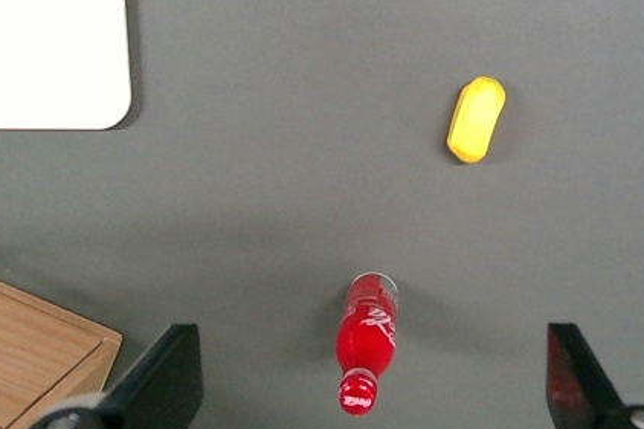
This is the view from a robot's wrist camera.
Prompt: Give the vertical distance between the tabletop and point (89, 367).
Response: 2.2 inches

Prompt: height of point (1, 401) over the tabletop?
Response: 5.1 inches

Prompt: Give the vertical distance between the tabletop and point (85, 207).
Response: 0.0 inches

